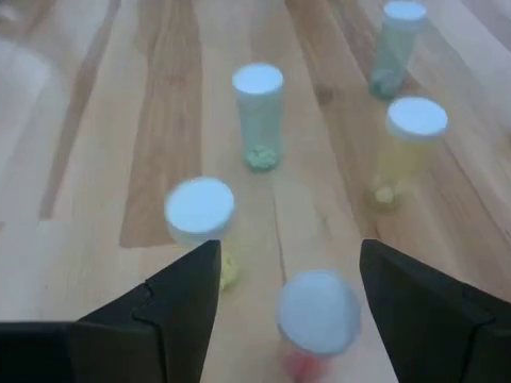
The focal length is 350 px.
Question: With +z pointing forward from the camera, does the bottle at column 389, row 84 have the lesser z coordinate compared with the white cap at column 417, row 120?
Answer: no

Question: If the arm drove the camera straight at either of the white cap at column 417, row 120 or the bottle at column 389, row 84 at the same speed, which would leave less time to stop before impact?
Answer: the white cap

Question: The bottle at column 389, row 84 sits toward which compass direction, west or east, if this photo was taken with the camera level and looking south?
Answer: west

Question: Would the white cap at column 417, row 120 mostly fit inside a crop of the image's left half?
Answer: no

